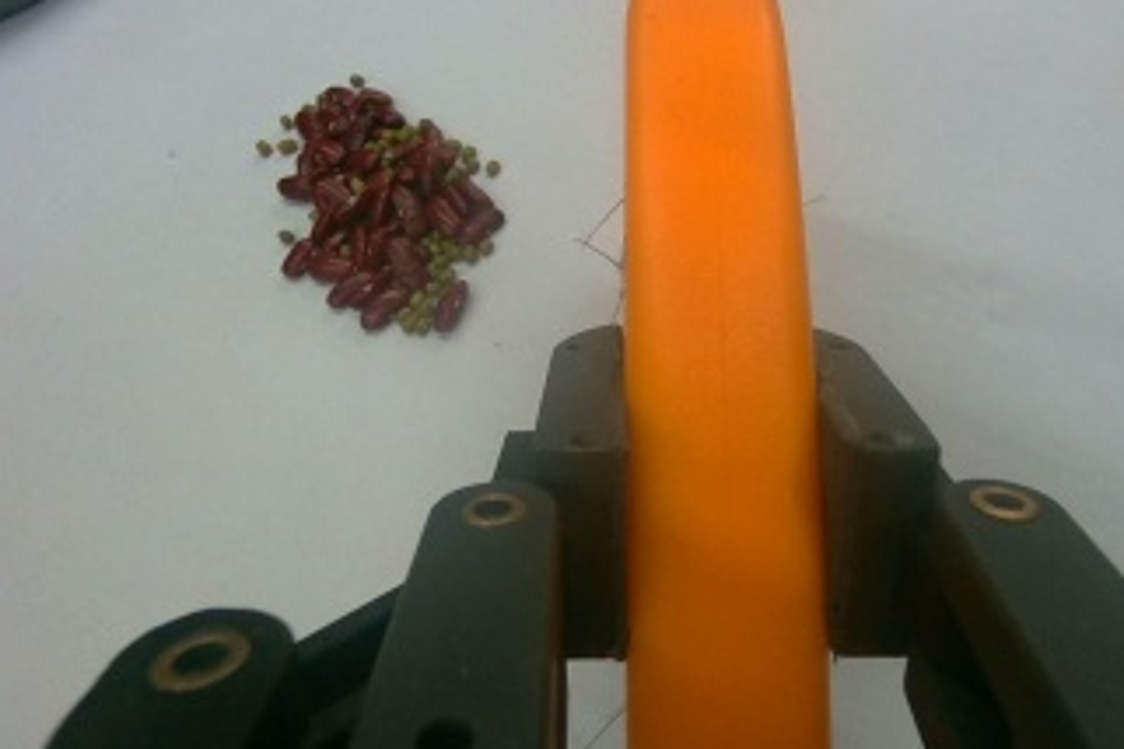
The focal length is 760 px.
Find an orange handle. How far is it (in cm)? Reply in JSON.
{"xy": [726, 659], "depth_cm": 7.8}
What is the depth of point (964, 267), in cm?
20.0
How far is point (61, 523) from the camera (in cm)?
20.1
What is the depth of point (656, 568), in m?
0.080
